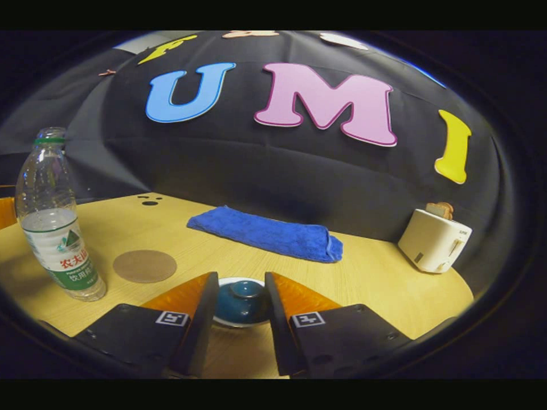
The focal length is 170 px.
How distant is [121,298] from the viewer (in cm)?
10.1

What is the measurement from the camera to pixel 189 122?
41.1 centimetres

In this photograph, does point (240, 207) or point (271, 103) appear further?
point (240, 207)

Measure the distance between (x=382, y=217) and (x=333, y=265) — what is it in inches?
10.61

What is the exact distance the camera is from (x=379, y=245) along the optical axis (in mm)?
436

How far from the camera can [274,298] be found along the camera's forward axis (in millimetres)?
96

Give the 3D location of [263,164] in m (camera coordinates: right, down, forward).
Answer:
(-0.023, -0.119, 0.441)

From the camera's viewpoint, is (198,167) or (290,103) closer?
(290,103)

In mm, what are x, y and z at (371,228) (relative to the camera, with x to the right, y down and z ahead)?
(307, 72, 455)

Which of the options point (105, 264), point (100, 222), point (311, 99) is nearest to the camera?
point (105, 264)

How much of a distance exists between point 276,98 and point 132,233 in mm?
483

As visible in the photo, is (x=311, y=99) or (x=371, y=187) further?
(x=371, y=187)

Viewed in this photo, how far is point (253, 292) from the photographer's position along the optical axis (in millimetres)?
116

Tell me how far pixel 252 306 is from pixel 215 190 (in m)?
0.449

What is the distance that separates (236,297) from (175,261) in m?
0.159

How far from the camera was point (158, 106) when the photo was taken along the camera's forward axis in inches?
15.14

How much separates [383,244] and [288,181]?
0.385 meters

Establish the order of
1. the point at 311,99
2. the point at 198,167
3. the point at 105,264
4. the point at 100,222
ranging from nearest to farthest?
the point at 105,264, the point at 100,222, the point at 311,99, the point at 198,167

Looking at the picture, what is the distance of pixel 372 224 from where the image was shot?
0.448 meters

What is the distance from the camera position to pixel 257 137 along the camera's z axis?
410mm

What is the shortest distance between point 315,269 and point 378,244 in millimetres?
306

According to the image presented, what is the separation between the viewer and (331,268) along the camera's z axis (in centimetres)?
28.8

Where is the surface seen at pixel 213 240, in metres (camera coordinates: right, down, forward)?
(-0.113, 0.077, 0.309)
